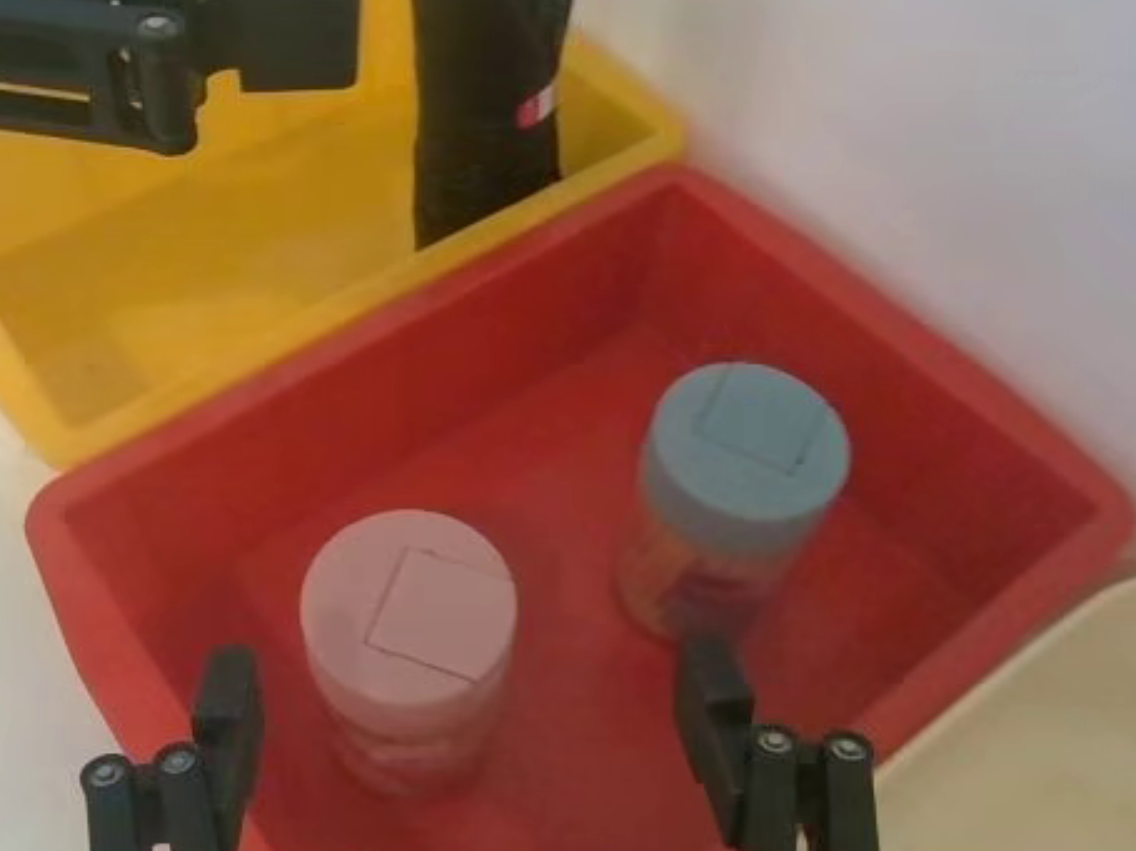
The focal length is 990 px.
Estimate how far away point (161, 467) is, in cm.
26.3
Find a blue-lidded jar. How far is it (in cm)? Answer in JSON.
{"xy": [747, 485], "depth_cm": 23.6}
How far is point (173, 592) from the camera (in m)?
0.303
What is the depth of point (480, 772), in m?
0.279
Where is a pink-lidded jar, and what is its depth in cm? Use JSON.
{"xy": [405, 632], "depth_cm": 21.6}
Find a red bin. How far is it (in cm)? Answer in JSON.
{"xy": [570, 747], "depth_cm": 28.3}
